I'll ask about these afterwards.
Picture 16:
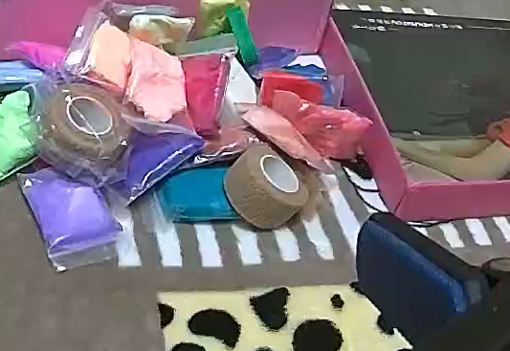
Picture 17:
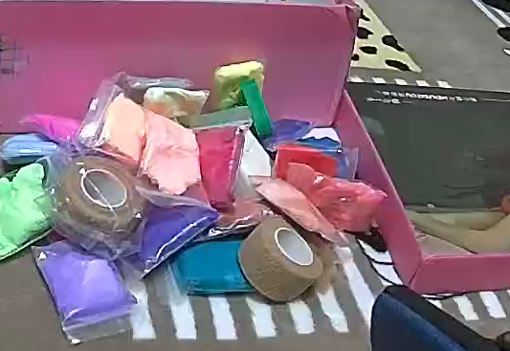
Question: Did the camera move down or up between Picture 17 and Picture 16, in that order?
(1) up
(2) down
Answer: (2) down

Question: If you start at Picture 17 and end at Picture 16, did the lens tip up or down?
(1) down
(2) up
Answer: (1) down

